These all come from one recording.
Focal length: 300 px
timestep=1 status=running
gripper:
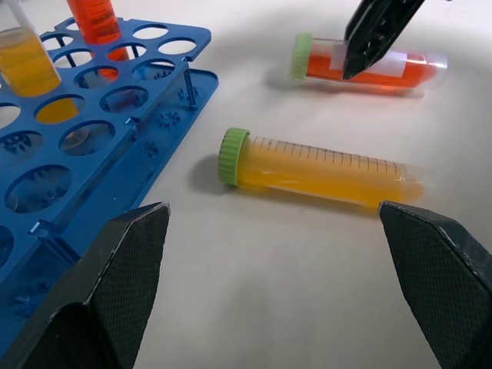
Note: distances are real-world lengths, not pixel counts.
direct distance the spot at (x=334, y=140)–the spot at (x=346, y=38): 93 millimeters
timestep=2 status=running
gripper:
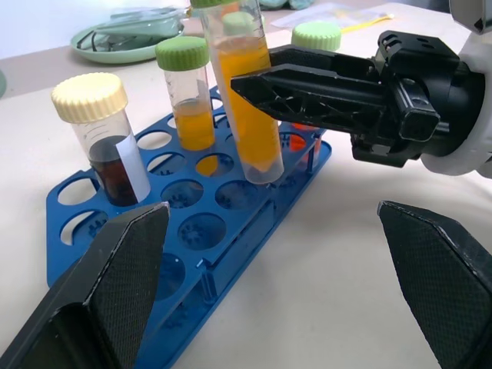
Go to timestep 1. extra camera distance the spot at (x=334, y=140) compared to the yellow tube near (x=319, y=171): 43 millimeters
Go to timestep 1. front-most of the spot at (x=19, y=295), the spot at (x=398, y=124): The spot at (x=19, y=295)
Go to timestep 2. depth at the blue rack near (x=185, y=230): 175 millimeters
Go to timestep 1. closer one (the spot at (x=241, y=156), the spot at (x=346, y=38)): The spot at (x=241, y=156)
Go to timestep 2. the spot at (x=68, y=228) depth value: 195 millimeters
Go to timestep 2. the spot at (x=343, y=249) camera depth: 208 millimeters
